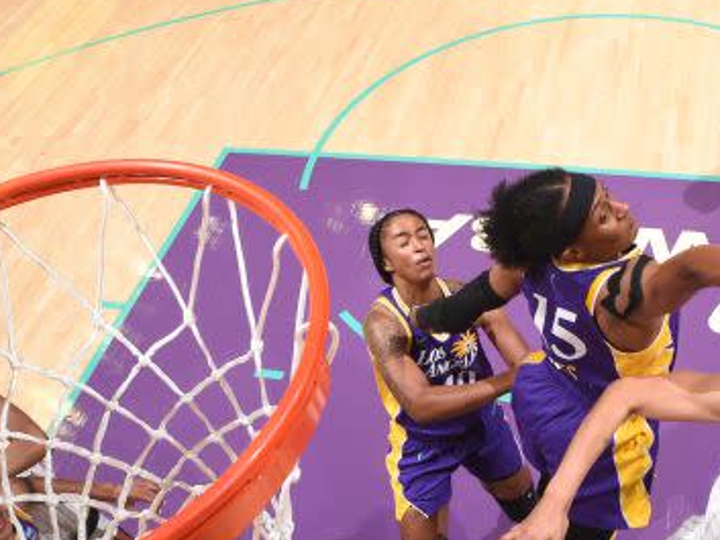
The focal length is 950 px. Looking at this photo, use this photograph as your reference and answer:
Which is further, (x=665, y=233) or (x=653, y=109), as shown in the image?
(x=653, y=109)

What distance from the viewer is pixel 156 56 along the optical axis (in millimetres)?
6973

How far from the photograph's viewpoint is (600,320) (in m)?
2.48

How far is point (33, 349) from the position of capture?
480cm

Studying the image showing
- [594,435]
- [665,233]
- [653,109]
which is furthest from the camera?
[653,109]

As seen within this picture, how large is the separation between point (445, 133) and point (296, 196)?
39.2 inches

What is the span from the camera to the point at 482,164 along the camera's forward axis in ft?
17.8

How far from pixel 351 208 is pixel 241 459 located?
320 centimetres

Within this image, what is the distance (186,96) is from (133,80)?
472 mm

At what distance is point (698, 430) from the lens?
3820mm

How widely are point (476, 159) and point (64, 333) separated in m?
2.36

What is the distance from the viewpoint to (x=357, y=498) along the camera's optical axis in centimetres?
387

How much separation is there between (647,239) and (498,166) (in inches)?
41.1

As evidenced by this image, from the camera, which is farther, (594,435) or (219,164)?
(219,164)

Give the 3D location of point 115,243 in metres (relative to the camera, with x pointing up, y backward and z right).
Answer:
(0.13, -5.40, -1.29)

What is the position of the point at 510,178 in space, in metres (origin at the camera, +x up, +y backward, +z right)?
(0.51, -5.24, 0.85)

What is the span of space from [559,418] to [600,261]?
0.55 meters

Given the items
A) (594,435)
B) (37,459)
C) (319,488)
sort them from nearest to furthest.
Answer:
(594,435)
(37,459)
(319,488)

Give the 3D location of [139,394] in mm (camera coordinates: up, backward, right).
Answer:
(-570, -4488, -974)

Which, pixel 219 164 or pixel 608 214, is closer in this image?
pixel 608 214

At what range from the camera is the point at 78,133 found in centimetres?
634

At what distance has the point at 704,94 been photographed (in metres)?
5.65

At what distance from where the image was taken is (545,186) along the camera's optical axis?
243 centimetres
